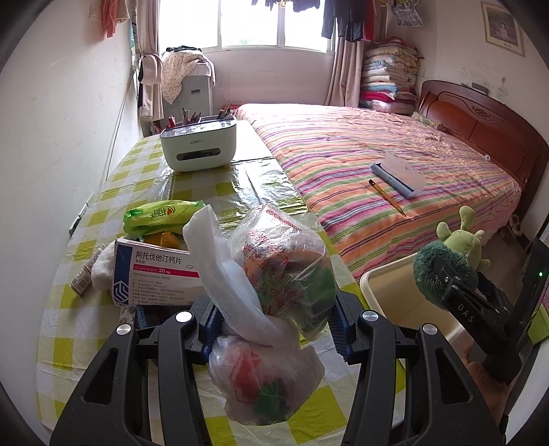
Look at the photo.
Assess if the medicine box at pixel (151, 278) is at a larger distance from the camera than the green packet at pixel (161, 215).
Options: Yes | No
No
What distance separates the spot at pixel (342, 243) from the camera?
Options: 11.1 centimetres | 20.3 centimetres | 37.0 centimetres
37.0 centimetres
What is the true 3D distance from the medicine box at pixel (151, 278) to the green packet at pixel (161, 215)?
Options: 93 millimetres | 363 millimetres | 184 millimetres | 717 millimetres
93 millimetres
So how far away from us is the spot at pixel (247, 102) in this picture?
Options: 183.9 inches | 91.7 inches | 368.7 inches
91.7 inches
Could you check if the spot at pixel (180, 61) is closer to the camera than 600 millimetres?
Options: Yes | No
No
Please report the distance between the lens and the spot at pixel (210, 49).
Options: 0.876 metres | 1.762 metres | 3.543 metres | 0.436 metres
1.762 metres
